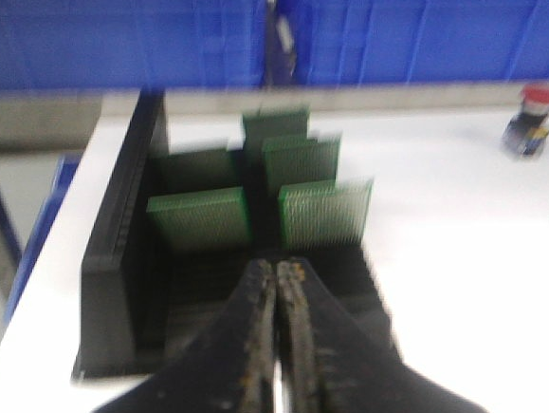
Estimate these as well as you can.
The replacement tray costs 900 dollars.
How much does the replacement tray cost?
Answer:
900 dollars
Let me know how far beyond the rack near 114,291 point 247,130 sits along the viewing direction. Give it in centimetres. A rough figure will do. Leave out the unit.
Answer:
15
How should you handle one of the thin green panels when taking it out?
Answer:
Grip it gently by the edges
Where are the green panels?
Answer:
They are standing inside the black open box on the white table.
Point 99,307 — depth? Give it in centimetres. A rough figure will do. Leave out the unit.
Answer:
26
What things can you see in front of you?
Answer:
Black open box, green panels, white table, blue bins, small dark-and-red round object
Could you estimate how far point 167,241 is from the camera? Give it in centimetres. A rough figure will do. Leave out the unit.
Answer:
34
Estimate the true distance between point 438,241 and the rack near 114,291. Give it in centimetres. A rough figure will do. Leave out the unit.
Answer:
28
